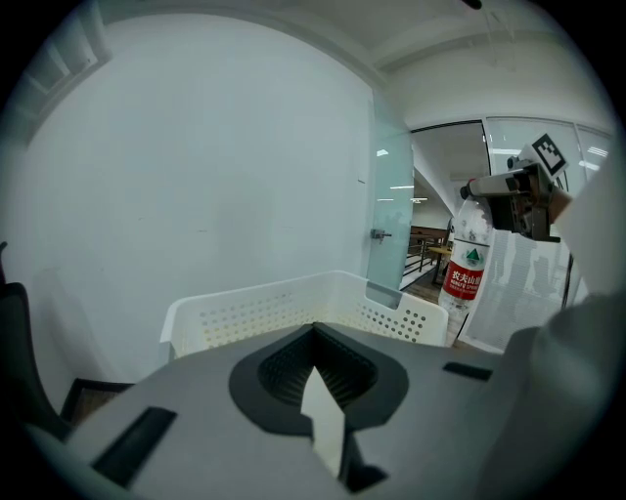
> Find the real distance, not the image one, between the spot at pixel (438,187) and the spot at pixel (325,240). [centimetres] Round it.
~381 cm
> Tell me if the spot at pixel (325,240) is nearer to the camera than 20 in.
no
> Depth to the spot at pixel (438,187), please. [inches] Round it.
~111 in
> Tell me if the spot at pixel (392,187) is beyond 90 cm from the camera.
yes
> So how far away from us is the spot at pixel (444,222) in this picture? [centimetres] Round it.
~383 cm
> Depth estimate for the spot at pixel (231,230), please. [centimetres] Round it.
~64 cm
